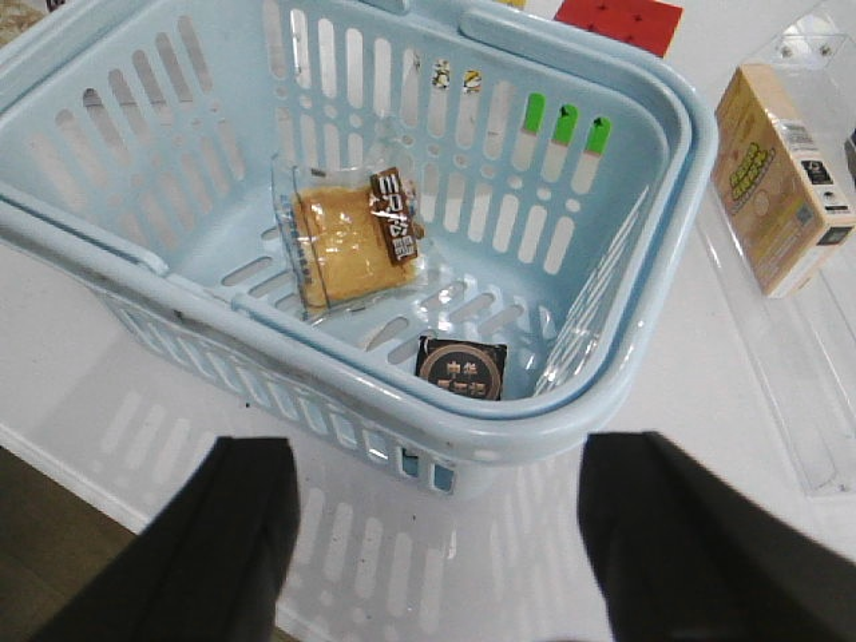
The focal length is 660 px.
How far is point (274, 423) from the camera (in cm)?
41.1
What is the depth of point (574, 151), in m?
0.371
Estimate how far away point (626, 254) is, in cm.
27.8
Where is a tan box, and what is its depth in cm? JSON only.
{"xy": [792, 217], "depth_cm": 43.6}
